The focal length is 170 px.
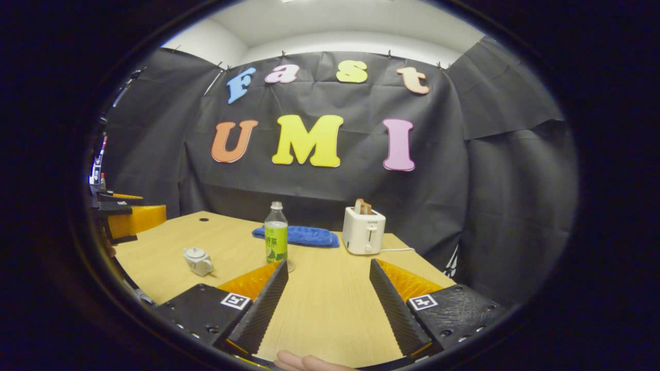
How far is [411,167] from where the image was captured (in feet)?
2.417

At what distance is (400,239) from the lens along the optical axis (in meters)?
0.761

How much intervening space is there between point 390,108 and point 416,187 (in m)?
0.504

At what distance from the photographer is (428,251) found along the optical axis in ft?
2.382

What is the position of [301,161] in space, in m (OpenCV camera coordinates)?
(-0.153, -0.158, 0.800)

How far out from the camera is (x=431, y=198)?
728 mm

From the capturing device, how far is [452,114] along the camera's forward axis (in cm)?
69.1

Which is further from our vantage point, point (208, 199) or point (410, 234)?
point (208, 199)

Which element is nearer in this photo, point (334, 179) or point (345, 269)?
point (345, 269)

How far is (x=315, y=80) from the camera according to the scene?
81.8cm

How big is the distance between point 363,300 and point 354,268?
162 mm

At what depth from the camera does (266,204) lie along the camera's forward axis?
2.658 feet

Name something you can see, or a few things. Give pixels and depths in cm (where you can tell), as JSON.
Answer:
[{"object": "clear coaster", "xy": [290, 266]}, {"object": "blue cloth", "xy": [298, 235], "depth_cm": 64.9}]

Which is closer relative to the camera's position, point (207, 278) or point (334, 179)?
point (207, 278)

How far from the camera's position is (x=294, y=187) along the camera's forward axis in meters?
0.798

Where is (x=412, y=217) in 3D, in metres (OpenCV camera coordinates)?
(0.405, 0.158, 0.749)

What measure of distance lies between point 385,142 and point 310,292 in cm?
76.9

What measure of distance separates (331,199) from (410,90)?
34.64 inches
